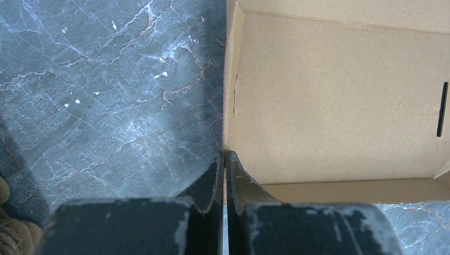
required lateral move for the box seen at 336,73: right
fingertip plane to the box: 7 cm
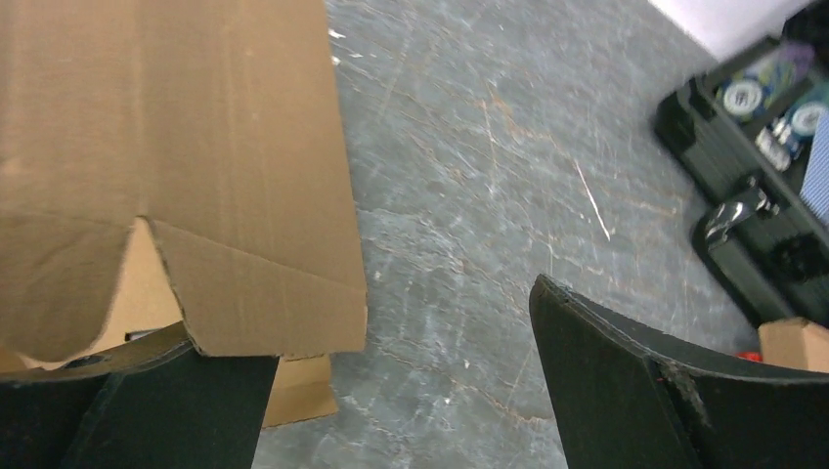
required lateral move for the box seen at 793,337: right
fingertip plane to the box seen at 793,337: 4 cm
